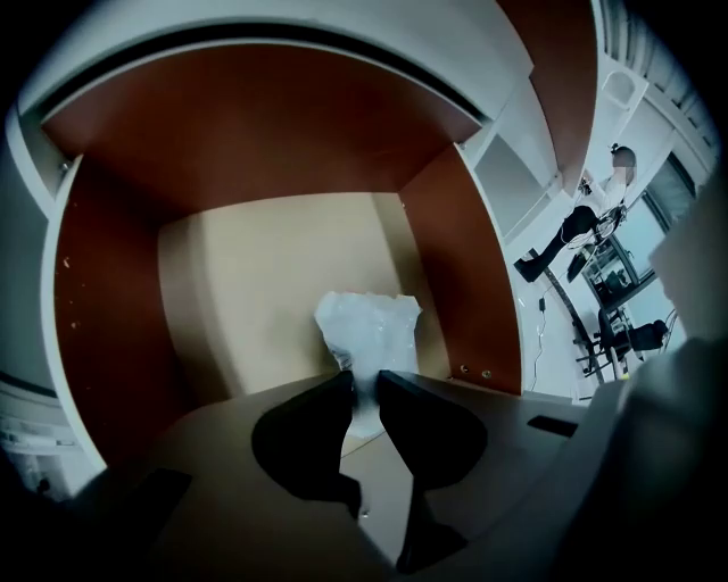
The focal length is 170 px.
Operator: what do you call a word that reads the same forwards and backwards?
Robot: It's called a palindrome, like 'level'.
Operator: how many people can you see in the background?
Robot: one
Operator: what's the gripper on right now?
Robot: It's at a crinkled, whitish translucent plastic piece between its two black fingers.
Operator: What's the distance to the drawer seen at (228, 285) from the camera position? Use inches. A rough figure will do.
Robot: 5 inches.
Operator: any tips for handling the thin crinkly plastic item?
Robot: grip lightly, avoid tearing or snagging
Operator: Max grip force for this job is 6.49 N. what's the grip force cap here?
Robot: 6.49 N
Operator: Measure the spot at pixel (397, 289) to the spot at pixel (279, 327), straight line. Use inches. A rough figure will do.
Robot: 5 inches.
